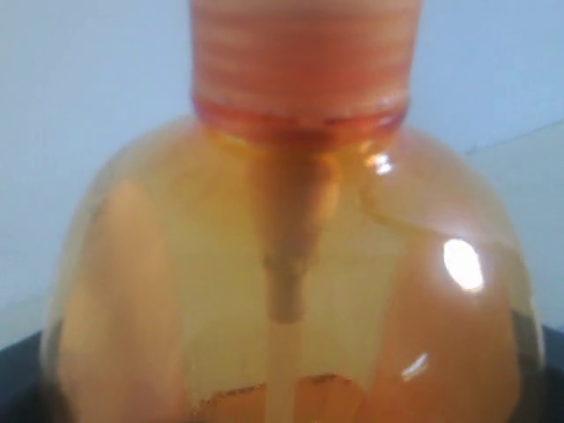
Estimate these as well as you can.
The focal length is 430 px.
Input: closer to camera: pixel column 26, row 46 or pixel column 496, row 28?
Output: pixel column 26, row 46
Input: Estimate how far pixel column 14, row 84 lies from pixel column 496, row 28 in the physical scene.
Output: Around 50.2 cm.
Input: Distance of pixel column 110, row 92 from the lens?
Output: Roughly 41.6 cm.
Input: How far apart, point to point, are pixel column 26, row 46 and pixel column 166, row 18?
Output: Straight line: 11.7 cm.
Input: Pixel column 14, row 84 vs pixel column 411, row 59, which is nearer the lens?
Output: Pixel column 14, row 84 is in front.
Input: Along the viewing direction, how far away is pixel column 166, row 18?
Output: Approximately 37.7 cm.
